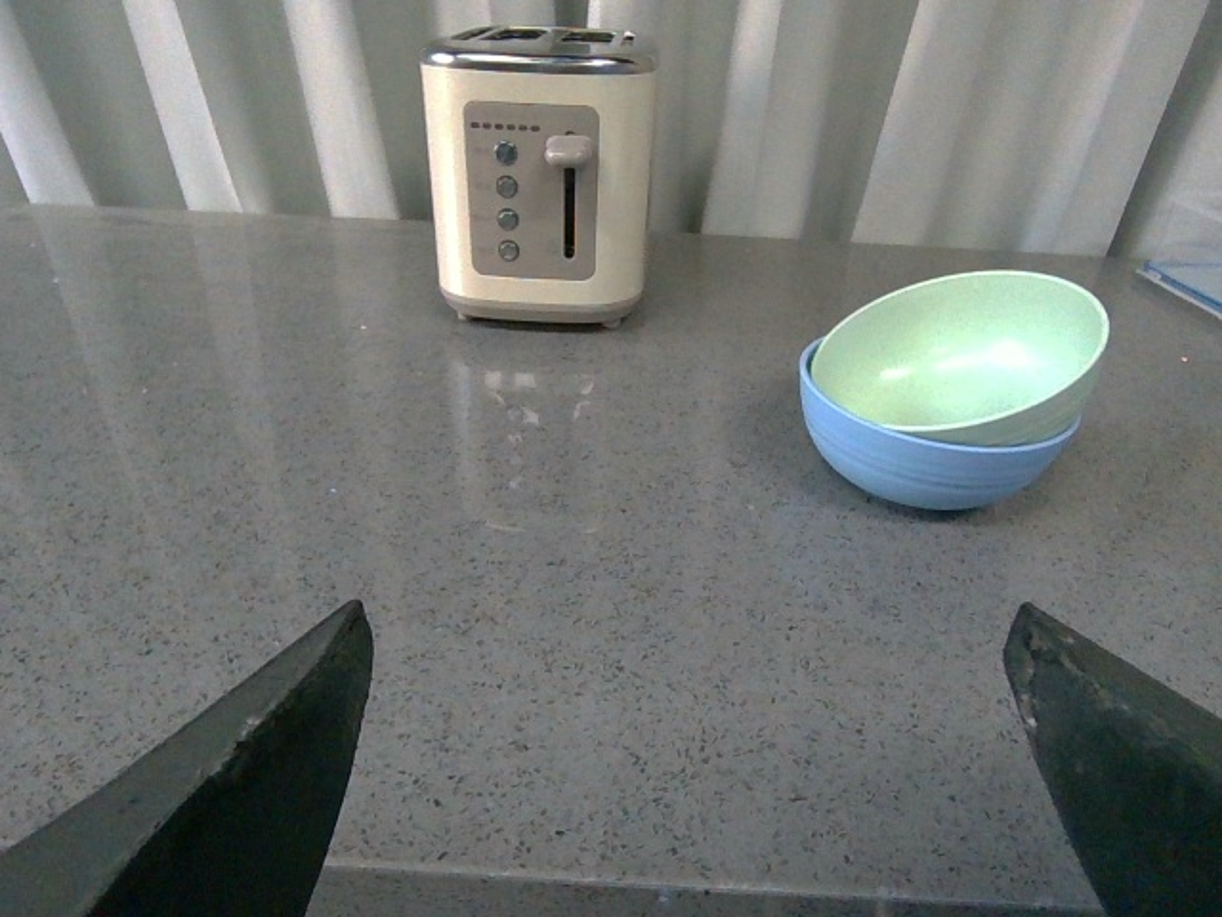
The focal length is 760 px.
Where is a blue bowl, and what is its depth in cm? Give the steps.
Pixel: (905, 469)
Opposite edges: (802, 403), (1038, 476)
Size in the image = √((1038 − 802)² + (476 − 403)²) = 247 px
Real size ≈ 11.2 cm
Depth = focal length × real size / size in the image = 760 × 11.2 / 247 = 34.5 cm
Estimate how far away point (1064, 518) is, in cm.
38.4
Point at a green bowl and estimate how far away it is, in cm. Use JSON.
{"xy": [982, 358], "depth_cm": 42.0}
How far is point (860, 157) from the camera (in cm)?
75.9
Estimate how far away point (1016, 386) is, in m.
0.406
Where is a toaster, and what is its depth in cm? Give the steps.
Pixel: (537, 113)
Opposite edges: (430, 168), (648, 179)
Size in the image = √((648 − 430)² + (179 − 168)²) = 218 px
Real size ≈ 14.3 cm
Depth = focal length × real size / size in the image = 760 × 14.3 / 218 = 49.9 cm
